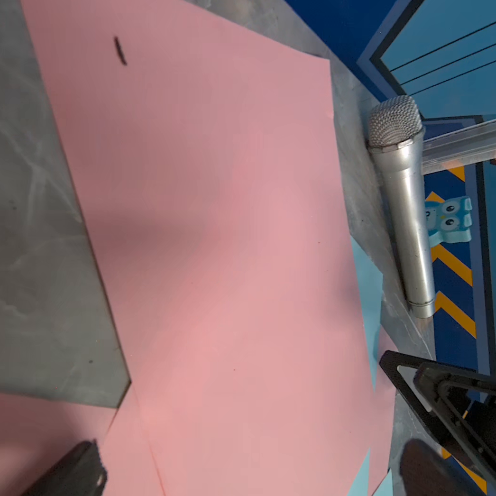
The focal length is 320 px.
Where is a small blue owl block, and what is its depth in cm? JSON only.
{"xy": [448, 215], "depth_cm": 36.0}
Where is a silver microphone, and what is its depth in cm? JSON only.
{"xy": [394, 124], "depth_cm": 28.1}
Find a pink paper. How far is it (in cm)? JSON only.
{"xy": [198, 138], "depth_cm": 14.4}
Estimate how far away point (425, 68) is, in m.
0.34
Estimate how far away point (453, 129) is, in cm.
50.3
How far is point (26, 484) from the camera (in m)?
0.09
